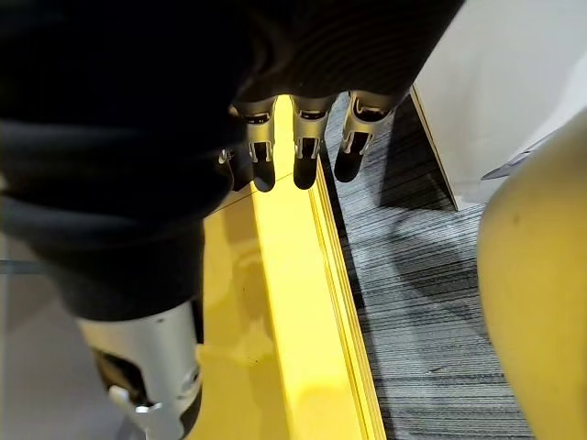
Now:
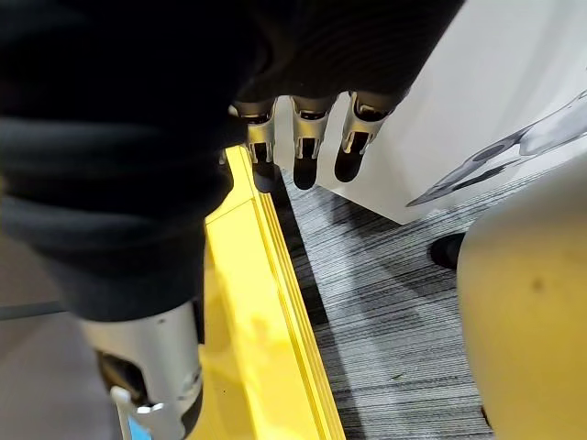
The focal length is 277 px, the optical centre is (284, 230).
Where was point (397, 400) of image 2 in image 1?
[433, 393]
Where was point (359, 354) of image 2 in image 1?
[395, 343]
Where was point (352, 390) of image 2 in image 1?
[384, 380]
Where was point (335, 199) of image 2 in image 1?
[384, 180]
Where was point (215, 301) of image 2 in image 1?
[255, 270]
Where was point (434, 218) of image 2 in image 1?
hidden
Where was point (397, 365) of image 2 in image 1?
[437, 357]
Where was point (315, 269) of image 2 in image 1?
[355, 253]
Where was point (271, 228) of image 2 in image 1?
[322, 201]
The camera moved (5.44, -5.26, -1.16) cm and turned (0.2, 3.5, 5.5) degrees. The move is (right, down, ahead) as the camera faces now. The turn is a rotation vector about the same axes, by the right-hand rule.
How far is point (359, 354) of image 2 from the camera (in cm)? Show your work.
Match in image 1: (395, 343)
Lens distortion: small
Corrected for the turn = (395, 343) rotated by (-0.2, -3.5, -5.5) degrees = (386, 331)
Shift in x = 386 - 359 = 27 px
Pixels from centre = 386 - 284 = 102 px
Depth = (focal length * move right - pixels from centre * move ahead) / shift = (277 * 5.44 - 102 * (-1.16)) / 27 = (1506.88 - (-118.32)) / 27 = 1625.2 / 27 = 60.2 cm
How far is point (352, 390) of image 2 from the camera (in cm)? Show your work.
Match in image 1: (384, 380)
Lens distortion: small
Corrected for the turn = (384, 380) rotated by (-0.2, -3.5, -5.5) degrees = (379, 369)
Shift in x = 379 - 352 = 27 px
Pixels from centre = 379 - 284 = 95 px
Depth = (focal length * move right - pixels from centre * move ahead) / shift = (277 * 5.44 - 95 * (-1.16)) / 27 = (1506.88 - (-110.2)) / 27 = 1617.08 / 27 = 59.9 cm
